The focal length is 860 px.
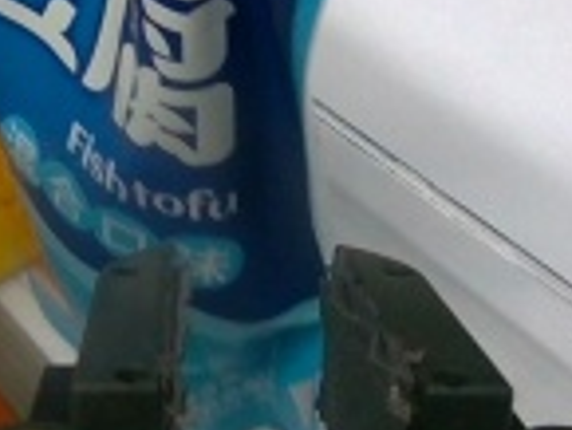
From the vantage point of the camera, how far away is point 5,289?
0.270m

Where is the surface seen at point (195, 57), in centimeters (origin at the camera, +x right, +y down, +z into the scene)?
(-1.3, -2.1, 11.8)

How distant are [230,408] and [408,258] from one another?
0.293 ft

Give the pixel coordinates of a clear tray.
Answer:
[538,345]

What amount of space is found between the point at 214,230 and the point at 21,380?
13.3 centimetres

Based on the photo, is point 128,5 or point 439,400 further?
point 128,5

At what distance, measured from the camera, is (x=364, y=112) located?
321mm

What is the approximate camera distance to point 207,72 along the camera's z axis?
120 mm

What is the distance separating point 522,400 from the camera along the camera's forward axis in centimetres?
25.2

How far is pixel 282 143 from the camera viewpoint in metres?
0.133

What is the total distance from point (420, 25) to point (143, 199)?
22.8 centimetres

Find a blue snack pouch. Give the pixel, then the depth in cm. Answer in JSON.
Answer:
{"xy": [163, 49], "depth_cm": 11.9}

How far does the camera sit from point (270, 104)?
0.126 m

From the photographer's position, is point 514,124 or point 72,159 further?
point 514,124

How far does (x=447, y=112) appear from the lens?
0.320m

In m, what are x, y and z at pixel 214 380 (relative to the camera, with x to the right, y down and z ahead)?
(-0.017, 0.039, 0.200)

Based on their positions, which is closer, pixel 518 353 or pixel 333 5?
pixel 518 353

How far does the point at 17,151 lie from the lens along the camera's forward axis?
0.168 meters

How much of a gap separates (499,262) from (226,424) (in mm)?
106
